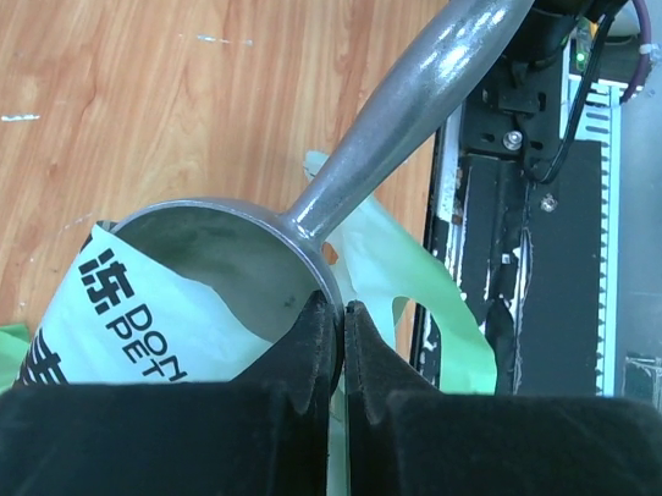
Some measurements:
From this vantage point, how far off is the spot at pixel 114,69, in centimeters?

Approx. 35.0 centimeters

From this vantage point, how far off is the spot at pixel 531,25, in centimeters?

Approx. 30.3 centimeters

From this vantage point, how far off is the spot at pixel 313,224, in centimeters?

Approx. 13.2 centimeters

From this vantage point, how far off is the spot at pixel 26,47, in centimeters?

Approx. 35.2 centimeters

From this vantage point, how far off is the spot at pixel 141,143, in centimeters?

Approx. 33.8 centimeters

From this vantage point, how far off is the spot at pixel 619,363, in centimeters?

Approx. 30.9 centimeters

